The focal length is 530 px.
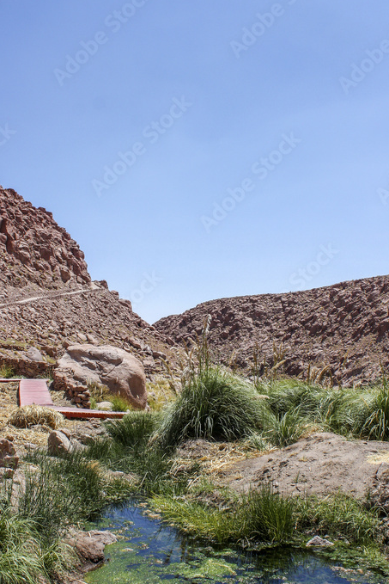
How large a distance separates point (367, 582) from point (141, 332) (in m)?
47.2

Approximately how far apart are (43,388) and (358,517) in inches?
435

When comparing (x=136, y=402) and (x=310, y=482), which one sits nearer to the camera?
(x=310, y=482)

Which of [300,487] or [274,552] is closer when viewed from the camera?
[274,552]

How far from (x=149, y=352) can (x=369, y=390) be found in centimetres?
3521

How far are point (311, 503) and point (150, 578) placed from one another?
2245mm

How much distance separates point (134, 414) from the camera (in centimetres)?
1022

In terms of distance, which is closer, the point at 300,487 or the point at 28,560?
the point at 28,560

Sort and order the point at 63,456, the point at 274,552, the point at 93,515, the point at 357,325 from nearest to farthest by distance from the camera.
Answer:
the point at 274,552 < the point at 93,515 < the point at 63,456 < the point at 357,325

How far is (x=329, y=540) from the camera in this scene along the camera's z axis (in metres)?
5.35

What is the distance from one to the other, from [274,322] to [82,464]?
55858mm

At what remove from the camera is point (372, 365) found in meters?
42.7

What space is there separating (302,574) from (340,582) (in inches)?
13.1

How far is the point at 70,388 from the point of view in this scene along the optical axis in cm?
1483

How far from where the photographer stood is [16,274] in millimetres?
43576

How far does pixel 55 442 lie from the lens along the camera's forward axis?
25.6ft

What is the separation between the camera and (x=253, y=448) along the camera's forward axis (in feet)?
26.7

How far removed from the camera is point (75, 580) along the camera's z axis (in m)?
4.21

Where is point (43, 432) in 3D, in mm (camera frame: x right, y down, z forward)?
(-2717, 2522, 9437)

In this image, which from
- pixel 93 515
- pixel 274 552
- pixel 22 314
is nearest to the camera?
pixel 274 552

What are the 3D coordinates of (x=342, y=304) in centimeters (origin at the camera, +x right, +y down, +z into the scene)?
(1526, 131, 5553)

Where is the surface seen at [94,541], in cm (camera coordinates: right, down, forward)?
(-99, 247, 514)

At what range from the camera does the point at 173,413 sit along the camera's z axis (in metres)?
8.82
